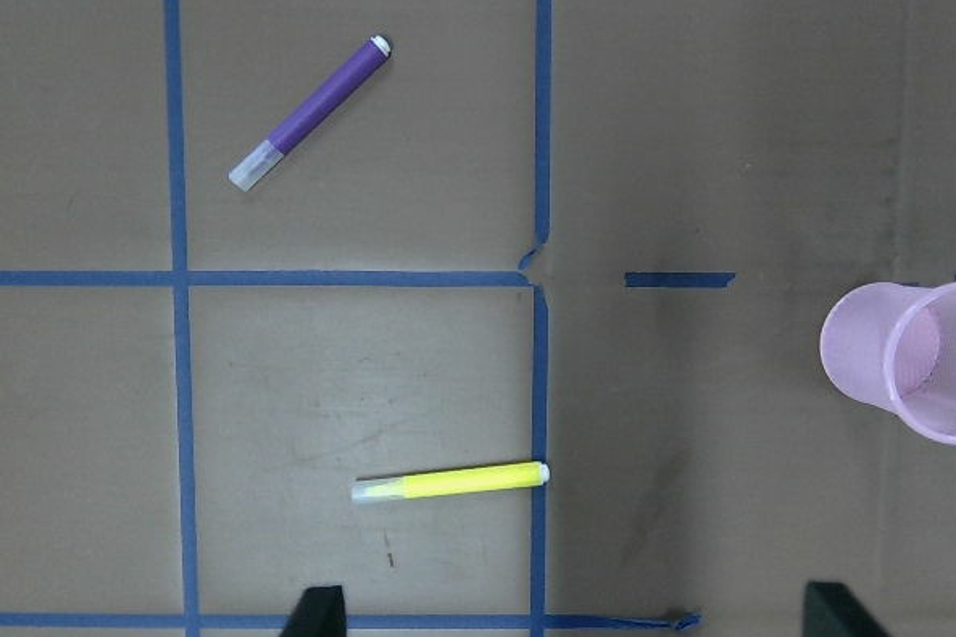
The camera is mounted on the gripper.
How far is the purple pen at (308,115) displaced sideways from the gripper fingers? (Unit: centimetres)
left: 14.8 cm
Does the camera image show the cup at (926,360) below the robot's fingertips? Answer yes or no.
no
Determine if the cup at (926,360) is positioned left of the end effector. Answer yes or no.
no
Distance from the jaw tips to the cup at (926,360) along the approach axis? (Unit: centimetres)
around 34.2 cm
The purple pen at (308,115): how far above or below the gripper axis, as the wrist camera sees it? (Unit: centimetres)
up: 15.7 cm
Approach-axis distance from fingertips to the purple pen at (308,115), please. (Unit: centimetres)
around 33.7 cm
